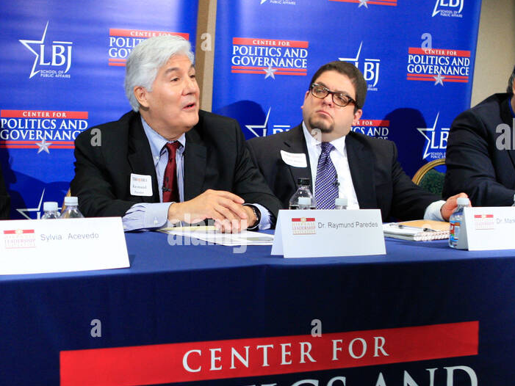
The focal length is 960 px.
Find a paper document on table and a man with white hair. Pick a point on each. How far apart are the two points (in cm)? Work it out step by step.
Paper document on table: pixel (216, 236), depth ≈ 200.2 cm
Man with white hair: pixel (168, 154), depth ≈ 255.7 cm
Gap across the image ≈ 26.7 cm
Depth gap = 255.7 - 200.2 = 55.5 cm
Distance = √(gap across the image² + depth gap²) = √(26.7² + 55.5²) = 61.6 cm
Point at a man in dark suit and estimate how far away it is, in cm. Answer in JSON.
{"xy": [343, 155], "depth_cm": 290.8}
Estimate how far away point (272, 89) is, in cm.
356.6
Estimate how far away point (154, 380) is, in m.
1.625
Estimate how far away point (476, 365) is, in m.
1.796
